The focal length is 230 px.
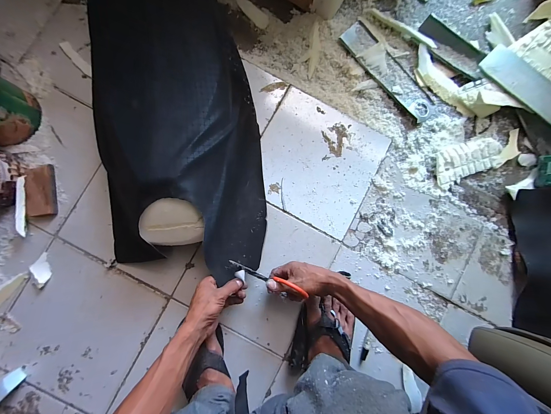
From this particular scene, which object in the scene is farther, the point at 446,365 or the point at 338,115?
the point at 338,115

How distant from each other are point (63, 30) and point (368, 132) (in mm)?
795

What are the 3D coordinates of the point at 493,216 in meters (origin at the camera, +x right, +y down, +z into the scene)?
(0.545, 0.023, 0.587)

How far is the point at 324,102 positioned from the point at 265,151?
197 mm

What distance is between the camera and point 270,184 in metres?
0.568

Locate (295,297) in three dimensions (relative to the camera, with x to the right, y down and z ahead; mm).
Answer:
(42, 191, 496)

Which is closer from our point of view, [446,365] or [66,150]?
[446,365]

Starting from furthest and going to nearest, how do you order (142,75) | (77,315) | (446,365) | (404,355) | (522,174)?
(522,174) → (77,315) → (142,75) → (404,355) → (446,365)

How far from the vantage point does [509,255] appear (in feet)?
1.849

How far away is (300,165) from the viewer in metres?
0.576

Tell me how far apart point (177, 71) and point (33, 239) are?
494mm

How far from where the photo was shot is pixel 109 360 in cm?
51.6

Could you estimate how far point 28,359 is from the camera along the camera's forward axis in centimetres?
50.6

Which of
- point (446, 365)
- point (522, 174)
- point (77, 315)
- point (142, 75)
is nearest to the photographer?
point (446, 365)

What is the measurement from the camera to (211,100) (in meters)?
0.473

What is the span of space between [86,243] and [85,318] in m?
0.163

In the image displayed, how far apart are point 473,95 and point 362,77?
276mm

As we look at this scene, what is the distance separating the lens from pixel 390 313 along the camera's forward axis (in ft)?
1.242

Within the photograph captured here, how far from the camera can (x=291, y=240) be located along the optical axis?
563 mm

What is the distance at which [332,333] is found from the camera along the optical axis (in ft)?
1.653

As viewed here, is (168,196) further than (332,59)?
No

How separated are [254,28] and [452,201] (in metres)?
0.670

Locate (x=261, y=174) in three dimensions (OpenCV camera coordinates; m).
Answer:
(-0.033, -0.078, 0.555)
